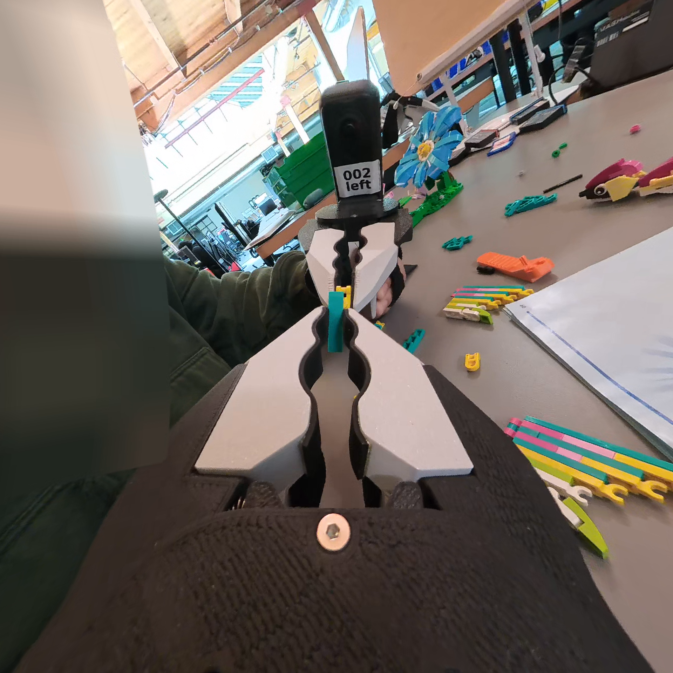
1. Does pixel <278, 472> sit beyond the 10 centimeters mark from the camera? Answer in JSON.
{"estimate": false}
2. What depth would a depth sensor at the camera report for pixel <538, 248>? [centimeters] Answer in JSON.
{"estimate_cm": 23.6}
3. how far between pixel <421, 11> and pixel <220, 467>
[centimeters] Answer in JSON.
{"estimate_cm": 81.5}
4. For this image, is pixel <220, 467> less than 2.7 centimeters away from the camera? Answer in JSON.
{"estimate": false}
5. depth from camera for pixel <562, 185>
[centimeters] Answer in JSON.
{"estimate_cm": 28.7}
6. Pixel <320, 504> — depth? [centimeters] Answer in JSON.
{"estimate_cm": 17.1}
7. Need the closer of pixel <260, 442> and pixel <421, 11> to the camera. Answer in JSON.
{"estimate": "pixel <260, 442>"}
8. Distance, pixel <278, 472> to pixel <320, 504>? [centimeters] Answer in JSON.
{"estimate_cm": 12.5}
